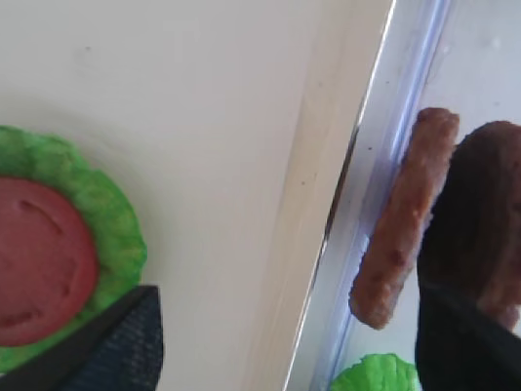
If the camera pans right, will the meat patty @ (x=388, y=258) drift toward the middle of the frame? yes
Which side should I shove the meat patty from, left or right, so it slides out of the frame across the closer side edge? left
